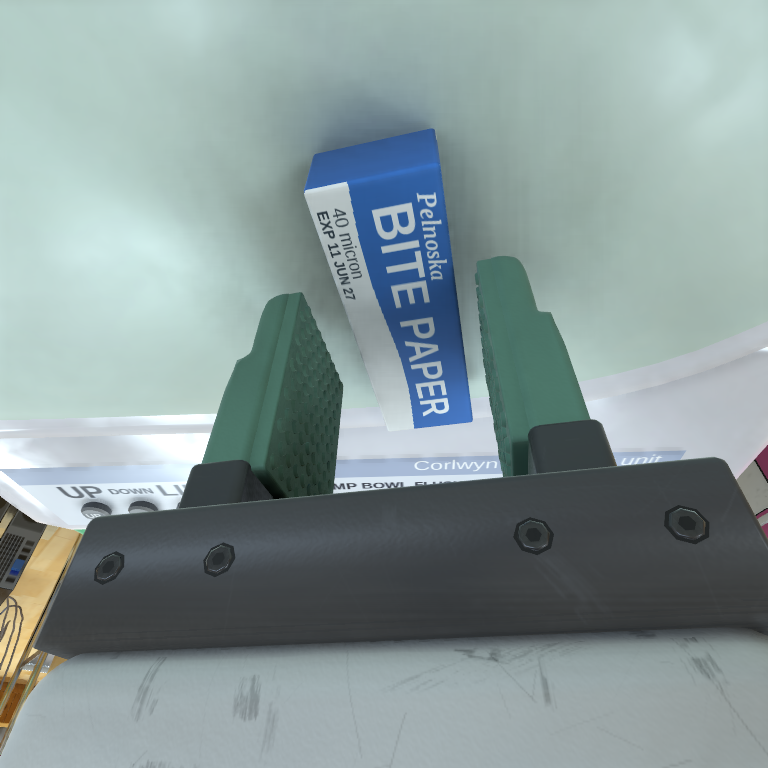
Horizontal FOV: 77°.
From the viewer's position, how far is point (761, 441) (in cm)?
21.6

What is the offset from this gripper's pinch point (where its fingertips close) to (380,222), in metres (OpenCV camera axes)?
(-0.005, -0.022, -0.022)

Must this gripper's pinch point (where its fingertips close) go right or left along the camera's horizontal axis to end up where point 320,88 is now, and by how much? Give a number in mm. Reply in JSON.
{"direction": "left", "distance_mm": 19}

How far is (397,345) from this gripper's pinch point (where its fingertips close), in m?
0.007

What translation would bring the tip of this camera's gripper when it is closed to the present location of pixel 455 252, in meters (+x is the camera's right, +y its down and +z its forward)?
(0.016, -0.023, 0.004)

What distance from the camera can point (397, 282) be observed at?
120 millimetres

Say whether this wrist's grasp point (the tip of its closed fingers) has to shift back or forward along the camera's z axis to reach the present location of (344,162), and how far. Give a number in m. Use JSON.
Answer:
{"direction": "back", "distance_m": 0.022}

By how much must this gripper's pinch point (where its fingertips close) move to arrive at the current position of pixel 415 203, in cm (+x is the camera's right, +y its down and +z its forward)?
(0.2, -2.5, -2.6)

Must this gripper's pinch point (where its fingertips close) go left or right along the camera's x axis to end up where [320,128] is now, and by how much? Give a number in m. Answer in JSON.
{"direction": "left", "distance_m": 0.019}

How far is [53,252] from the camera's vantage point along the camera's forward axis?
137 millimetres

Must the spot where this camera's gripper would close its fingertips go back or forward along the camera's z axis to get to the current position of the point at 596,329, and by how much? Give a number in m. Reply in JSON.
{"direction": "forward", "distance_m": 0.025}

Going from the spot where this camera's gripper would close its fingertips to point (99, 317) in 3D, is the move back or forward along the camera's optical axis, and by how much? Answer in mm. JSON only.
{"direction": "forward", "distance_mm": 25}

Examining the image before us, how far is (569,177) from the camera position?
11.9cm

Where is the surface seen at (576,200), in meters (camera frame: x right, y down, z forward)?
(0.050, -0.047, 0.123)

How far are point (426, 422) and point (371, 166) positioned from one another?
8.7 cm

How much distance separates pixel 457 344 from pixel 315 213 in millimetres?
54

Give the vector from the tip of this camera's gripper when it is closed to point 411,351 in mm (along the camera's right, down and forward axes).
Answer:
(3, 5, 8)

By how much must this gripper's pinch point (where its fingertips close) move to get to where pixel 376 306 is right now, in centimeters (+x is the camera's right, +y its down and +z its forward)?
(-0.7, -0.6, -0.4)

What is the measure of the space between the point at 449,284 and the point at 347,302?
2.7 cm

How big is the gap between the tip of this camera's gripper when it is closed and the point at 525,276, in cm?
3.8
